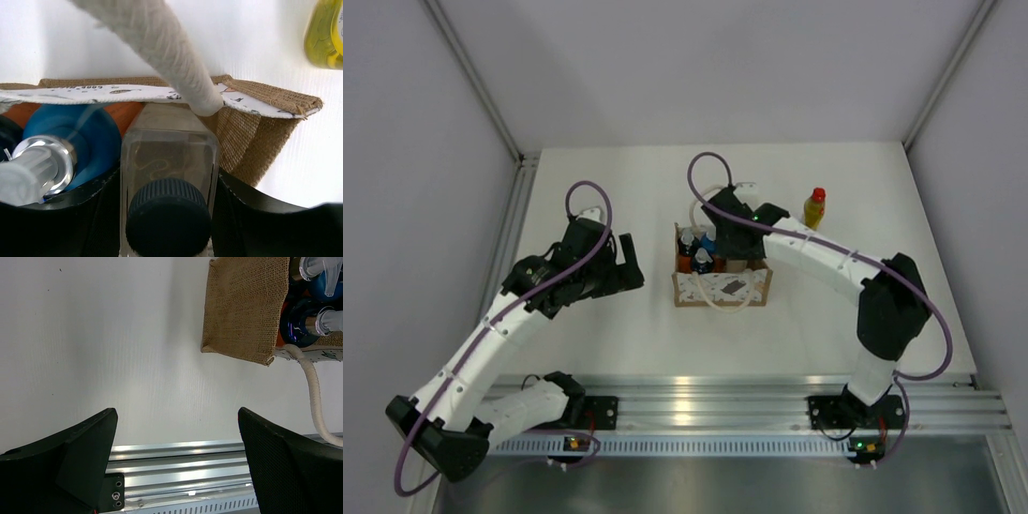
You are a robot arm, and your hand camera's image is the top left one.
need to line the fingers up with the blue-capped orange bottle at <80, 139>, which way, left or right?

Left

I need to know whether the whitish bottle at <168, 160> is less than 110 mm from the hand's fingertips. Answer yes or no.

Yes

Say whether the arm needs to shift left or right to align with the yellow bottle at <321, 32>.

Right

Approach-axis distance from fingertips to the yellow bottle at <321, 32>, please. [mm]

131 mm

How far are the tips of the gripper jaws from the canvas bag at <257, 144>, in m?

0.062 m

